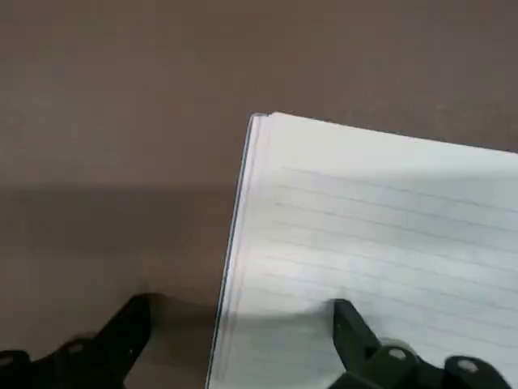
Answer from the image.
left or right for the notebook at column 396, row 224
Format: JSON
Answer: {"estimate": "right"}
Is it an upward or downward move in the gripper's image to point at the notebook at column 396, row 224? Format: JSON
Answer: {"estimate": "up"}
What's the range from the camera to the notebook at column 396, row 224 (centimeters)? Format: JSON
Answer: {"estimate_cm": 13.5}
